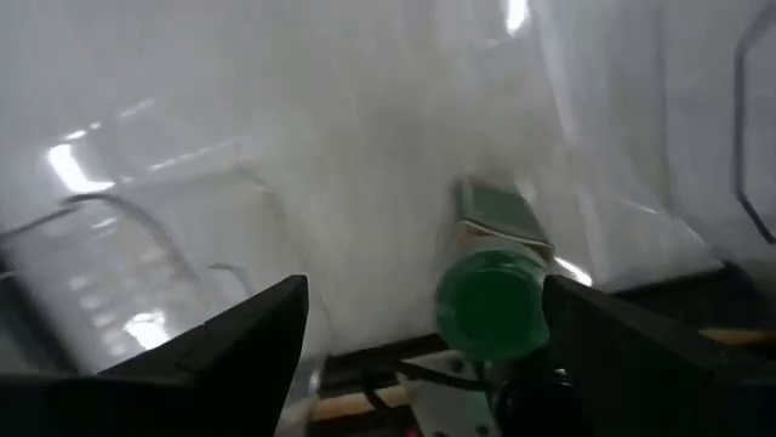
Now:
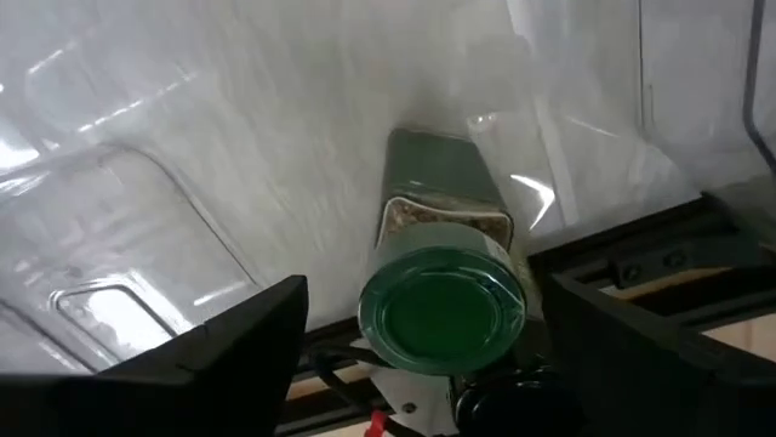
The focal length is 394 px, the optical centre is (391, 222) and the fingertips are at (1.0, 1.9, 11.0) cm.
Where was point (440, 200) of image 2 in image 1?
[498, 225]
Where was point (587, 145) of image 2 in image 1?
[618, 211]
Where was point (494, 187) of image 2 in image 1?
[539, 228]
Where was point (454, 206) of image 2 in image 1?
[507, 231]
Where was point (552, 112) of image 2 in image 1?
[587, 179]
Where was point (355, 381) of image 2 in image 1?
[396, 406]
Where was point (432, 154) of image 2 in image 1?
[490, 198]
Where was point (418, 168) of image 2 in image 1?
[480, 204]
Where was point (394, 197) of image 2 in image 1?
[462, 220]
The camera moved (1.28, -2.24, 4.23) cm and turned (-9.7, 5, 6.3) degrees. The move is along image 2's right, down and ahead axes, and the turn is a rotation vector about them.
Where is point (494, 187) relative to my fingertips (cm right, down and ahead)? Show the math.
In image 1: (539, 228)
Lens distortion: small
Corrected for the turn = (539, 228) rotated by (9.7, -5, -6.3) degrees = (499, 147)
Parallax in y = 147 - 187 = -40 px
Pixels from centre = 147 - 222 = -75 px
Depth = (focal length × move down - pixels from centre × move ahead) / parallax = (394 × (-2.24) - (-75) × 4.23) / (-40) = (-882.56 - (-317.25)) / (-40) = -565.31 / (-40) = 14.1 cm
Right of the camera = (x - centre x) × depth / focal length = (494 - 391) × 14.1 / 394 = 3.7 cm
Down from the camera = (y - centre y) × depth / focal length = (187 - 222) × 14.1 / 394 = -1.3 cm
From the fingertips = (right, down, depth) - fingertips = (3.7, -1.3, 14.1) - (1.0, 1.9, 11.0) = (2.7, -3.2, 3.1) cm
Between the fingers? no
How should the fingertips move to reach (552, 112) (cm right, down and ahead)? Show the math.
In image 1: (587, 179)
Lens distortion: small
Corrected for the turn = (587, 179) rotated by (9.7, -5, -6.3) degrees = (543, 93)
Parallax in y = 93 - 112 = -19 px
Pixels from centre = 93 - 222 = -129 px
Depth = (focal length × move down - pixels from centre × move ahead) / parallax = (394 × (-2.24) - (-129) × 4.23) / (-19) = (-882.56 - (-545.67)) / (-19) = -336.89 / (-19) = 17.7 cm
Right of the camera = (x - centre x) × depth / focal length = (552 - 391) × 17.7 / 394 = 7.2 cm
Down from the camera = (y - centre y) × depth / focal length = (112 - 222) × 17.7 / 394 = -4.9 cm
From the fingertips = (right, down, depth) - fingertips = (7.2, -4.9, 17.7) - (1.0, 1.9, 11.0) = (6.2, -6.8, 6.7) cm
Between the fingers? no
